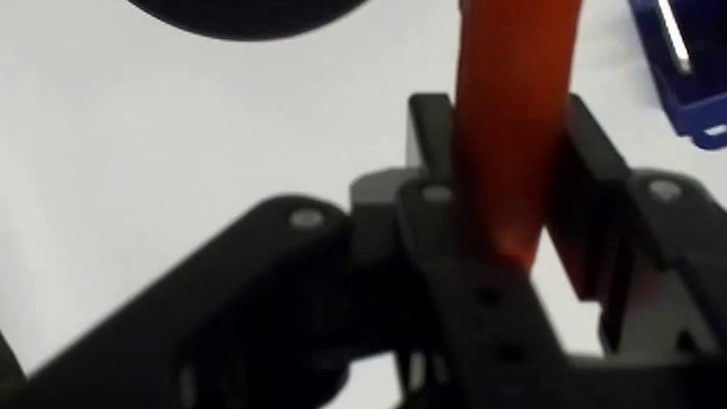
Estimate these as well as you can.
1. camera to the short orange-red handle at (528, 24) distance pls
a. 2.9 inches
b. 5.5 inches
b
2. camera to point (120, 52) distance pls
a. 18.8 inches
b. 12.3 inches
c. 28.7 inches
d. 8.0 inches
a
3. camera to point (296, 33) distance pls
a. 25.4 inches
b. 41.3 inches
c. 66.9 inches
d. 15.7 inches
d
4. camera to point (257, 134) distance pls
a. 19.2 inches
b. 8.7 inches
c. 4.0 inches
a
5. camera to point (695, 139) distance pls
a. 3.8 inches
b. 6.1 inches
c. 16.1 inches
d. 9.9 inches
c
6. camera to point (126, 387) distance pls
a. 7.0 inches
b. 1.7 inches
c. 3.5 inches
c
